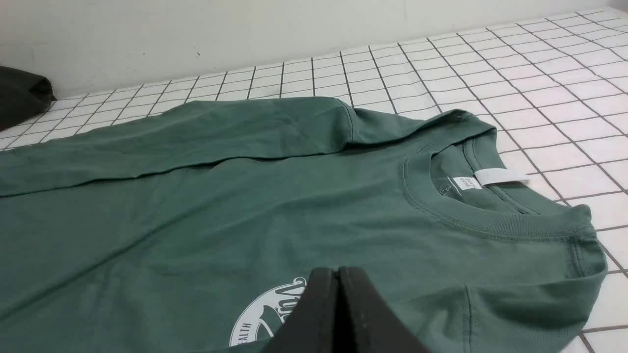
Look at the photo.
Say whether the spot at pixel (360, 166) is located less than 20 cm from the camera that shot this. No.
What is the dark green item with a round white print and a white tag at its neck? A shirt
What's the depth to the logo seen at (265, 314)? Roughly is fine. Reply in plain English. The logo seen at (265, 314) sits 30 cm from the camera.
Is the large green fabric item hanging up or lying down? Lying down
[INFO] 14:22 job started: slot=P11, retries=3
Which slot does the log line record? The log line records slot P11.
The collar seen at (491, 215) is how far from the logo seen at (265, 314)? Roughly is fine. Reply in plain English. The vector from the logo seen at (265, 314) to the collar seen at (491, 215) has a length of 19 cm.
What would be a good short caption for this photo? A dark green shirt lies spread out on a white surface with a grid of dark lines.
